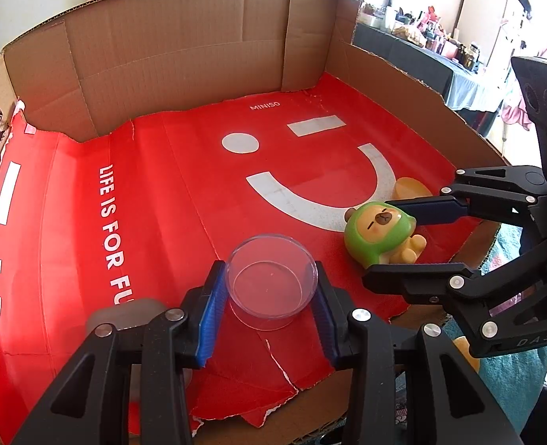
| depth of the red sheet located at (173, 207) | 0.150 meters |
| depth of the point at (188, 50) | 0.175 meters |
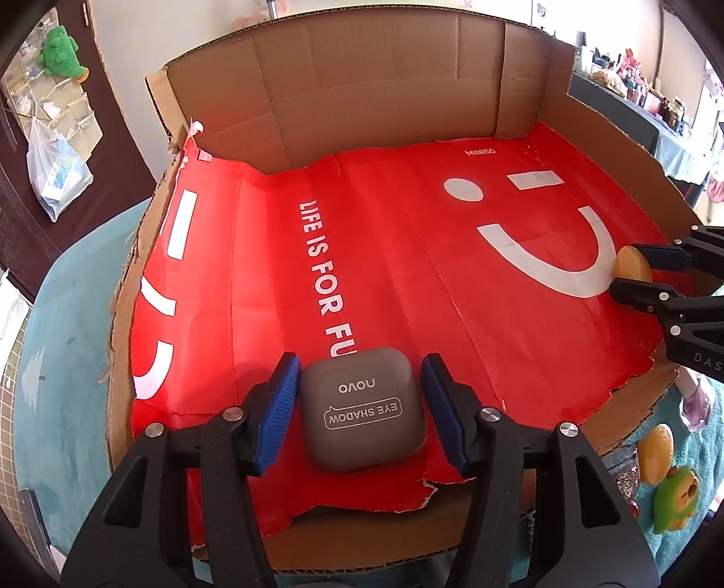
| depth of the grey eye shadow case located at (362, 412) | 0.093 meters |
| depth of the red sheet located at (407, 272) | 0.154 meters |
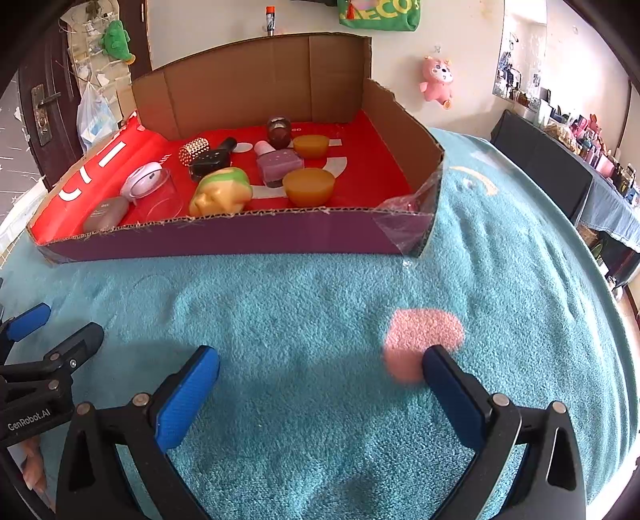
| depth of the point at (511, 145) | 0.774 meters |
| depth of the purple bottle located at (279, 163) | 0.179 meters |
